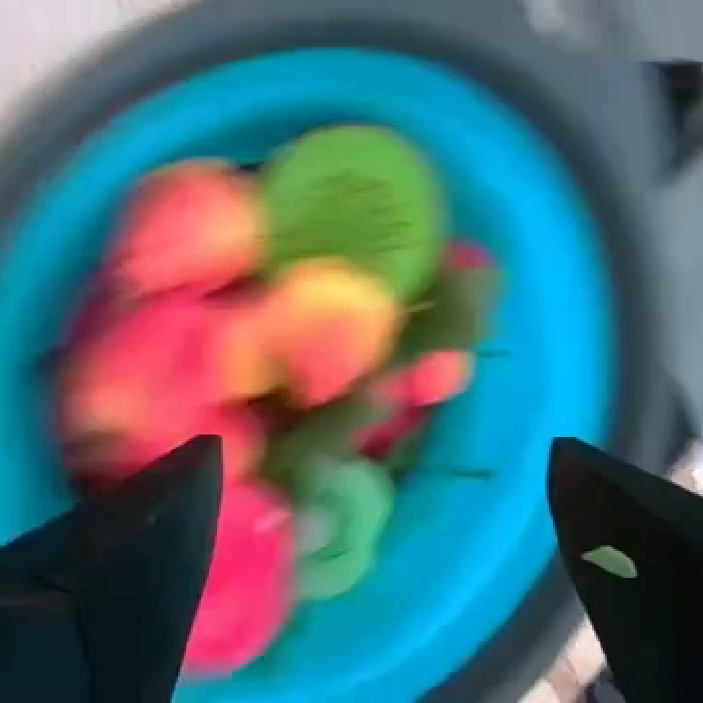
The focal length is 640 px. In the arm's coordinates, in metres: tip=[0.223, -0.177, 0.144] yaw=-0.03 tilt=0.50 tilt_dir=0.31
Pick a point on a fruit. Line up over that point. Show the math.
Fruit: pixel (270, 332)
Where the gripper would land: (286, 400)
Error right in the picture ≈ -0.006 m
Error up in the picture ≈ 0.017 m
Picture right, in the arm's axes = (cos(yaw), sin(yaw)) = (cos(-0.03), sin(-0.03)) = (1.000, -0.030)
Picture up, in the arm's axes = (-sin(yaw), cos(yaw)) = (0.030, 1.000)
Move = error right × picture right + error up × picture up = -0.006 × (1.000, -0.030) + 0.017 × (0.030, 1.000) = (-0.005, 0.017) m
Goal = tip + move = (0.223, -0.177) + (-0.005, 0.017) = (0.218, -0.160) m
Length of the move = √((-0.005)² + 0.017²) = 0.018 m
Lined up to begin with (within 0.02 m)? 0.018 < 0.02, so yes
